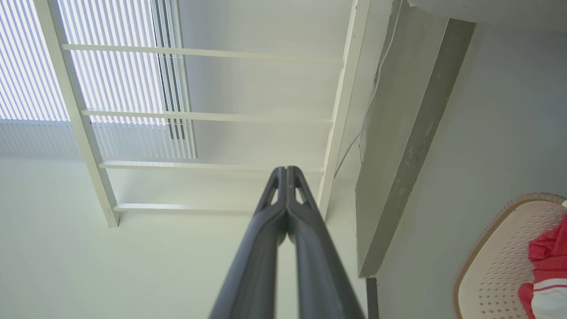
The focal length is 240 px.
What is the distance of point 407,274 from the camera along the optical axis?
77.8 centimetres

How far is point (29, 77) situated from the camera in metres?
0.888

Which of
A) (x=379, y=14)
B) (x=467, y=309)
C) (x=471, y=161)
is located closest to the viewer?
(x=467, y=309)

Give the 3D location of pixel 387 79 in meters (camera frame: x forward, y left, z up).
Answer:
(0.790, -0.347, 0.268)

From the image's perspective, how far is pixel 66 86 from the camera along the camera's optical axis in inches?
25.83

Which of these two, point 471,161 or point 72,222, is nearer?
point 471,161

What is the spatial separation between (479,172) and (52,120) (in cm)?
150.0

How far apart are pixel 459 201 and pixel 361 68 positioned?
559 millimetres

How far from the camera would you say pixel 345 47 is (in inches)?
26.90

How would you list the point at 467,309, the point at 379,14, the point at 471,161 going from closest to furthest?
the point at 467,309 < the point at 471,161 < the point at 379,14

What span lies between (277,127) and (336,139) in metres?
0.303

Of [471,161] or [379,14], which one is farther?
[379,14]

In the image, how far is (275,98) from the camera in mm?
971

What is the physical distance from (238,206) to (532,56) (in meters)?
0.925

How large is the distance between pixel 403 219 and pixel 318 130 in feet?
1.551

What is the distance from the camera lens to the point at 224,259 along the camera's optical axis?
928 mm

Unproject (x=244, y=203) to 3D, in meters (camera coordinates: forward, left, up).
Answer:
(0.987, 0.161, -0.184)

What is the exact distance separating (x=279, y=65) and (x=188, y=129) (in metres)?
0.438

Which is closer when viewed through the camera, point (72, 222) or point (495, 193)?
point (495, 193)

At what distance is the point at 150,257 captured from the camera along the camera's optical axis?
2.934 feet

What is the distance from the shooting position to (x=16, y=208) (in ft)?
2.920

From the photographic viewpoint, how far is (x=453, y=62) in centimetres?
56.8

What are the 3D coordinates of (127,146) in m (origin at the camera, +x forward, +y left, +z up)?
(0.983, 0.661, 0.056)
